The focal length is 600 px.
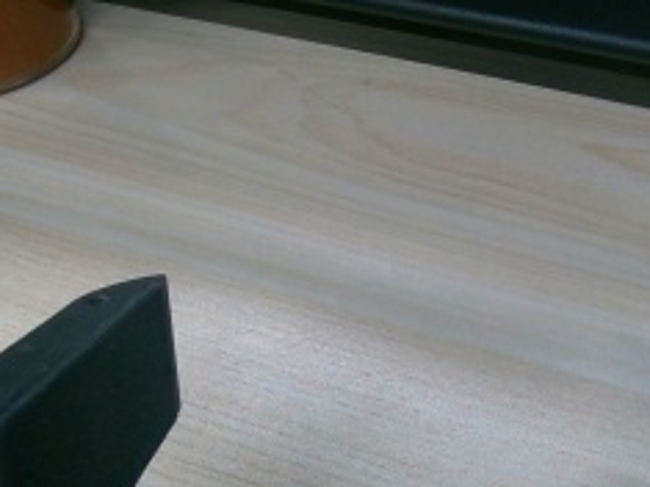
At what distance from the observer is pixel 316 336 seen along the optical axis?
0.402ft

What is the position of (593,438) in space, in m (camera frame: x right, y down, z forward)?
(0.048, 0.035, 0.101)

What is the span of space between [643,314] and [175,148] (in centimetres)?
12.2

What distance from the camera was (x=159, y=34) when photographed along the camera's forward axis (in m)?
0.204

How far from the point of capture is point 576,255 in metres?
0.127

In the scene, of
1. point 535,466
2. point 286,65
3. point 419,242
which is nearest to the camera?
point 535,466

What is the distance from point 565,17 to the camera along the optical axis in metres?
0.156

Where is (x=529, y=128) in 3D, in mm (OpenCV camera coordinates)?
(55, -31, 155)

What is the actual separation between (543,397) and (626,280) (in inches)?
1.35

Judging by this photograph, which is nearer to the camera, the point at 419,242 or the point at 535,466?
the point at 535,466

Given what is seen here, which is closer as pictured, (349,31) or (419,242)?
(419,242)

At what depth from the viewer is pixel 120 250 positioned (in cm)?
14.4

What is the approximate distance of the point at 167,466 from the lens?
4.31 inches

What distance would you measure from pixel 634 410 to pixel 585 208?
0.167ft

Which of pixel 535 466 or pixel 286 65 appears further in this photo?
pixel 286 65

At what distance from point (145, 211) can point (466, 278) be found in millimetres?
78

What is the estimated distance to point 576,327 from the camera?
116mm

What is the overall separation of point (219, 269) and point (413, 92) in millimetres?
76

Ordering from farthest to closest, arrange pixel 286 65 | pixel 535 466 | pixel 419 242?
pixel 286 65
pixel 419 242
pixel 535 466

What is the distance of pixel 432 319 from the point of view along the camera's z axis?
0.122 m

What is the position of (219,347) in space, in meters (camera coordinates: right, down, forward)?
(-0.020, 0.021, 0.124)

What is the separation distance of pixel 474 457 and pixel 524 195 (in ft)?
0.217

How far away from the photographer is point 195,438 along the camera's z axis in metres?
0.112
